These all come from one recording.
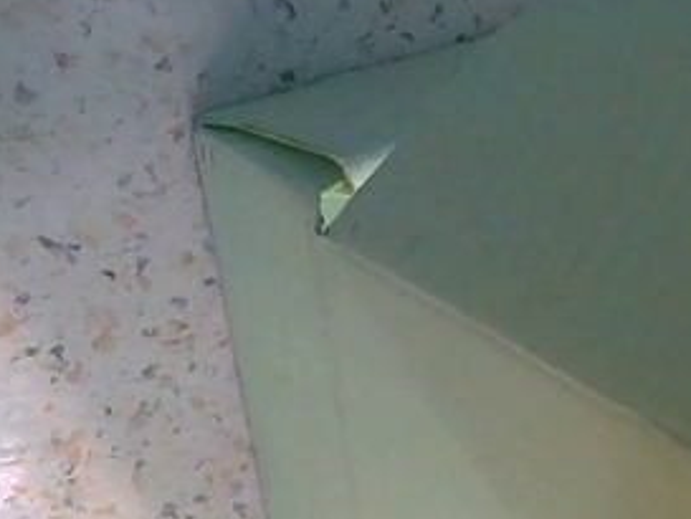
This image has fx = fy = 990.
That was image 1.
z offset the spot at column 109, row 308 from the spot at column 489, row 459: 0.045 meters
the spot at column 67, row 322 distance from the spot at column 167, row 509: 0.042 meters
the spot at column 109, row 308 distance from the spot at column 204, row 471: 0.038 meters
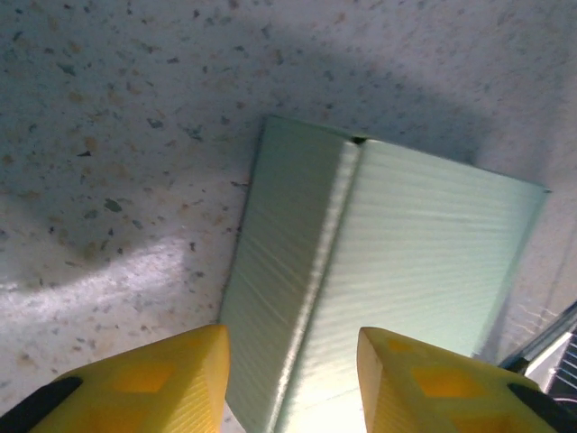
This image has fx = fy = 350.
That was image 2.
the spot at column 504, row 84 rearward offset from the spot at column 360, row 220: 0.099 meters
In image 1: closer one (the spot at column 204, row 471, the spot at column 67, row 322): The spot at column 67, row 322
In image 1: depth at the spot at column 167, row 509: 0.172 meters
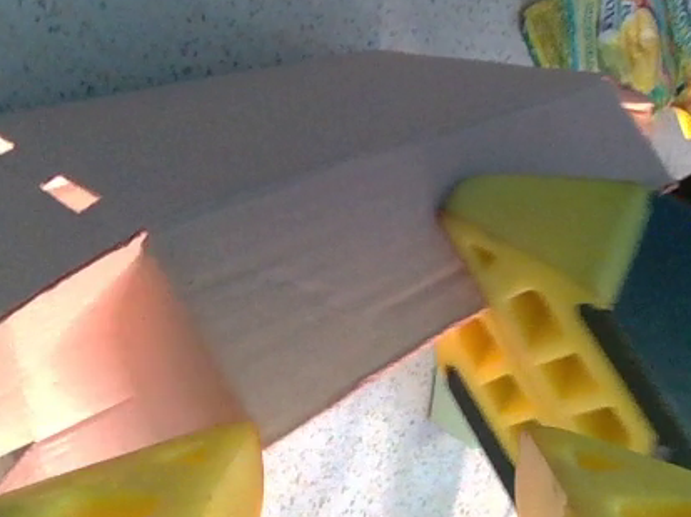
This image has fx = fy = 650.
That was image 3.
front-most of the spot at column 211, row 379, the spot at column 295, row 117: The spot at column 211, row 379
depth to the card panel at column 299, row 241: 0.113 meters
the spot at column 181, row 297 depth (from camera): 0.100 meters
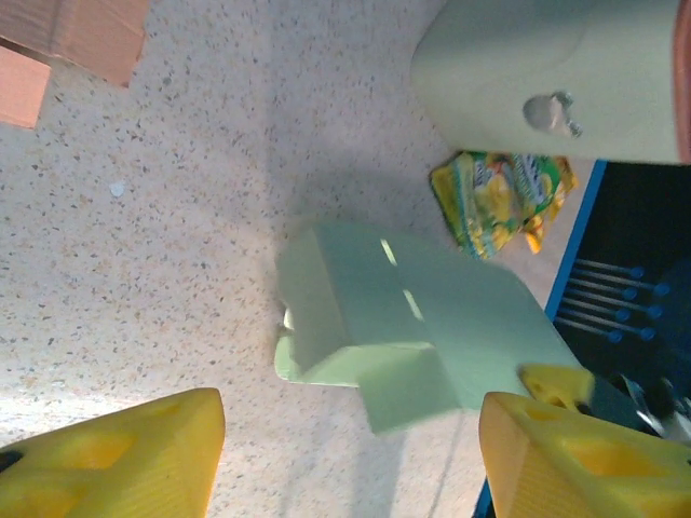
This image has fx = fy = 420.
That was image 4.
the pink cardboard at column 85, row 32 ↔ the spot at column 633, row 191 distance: 0.806 meters
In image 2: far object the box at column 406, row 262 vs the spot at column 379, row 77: The spot at column 379, row 77
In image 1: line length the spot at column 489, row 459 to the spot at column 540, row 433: 0.012 meters
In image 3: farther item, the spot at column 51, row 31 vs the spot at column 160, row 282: The spot at column 51, row 31
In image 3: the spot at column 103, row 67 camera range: 0.225 meters
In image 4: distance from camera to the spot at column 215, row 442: 0.089 meters
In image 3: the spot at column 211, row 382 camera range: 0.101 meters
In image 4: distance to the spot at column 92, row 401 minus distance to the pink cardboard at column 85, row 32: 0.053 meters
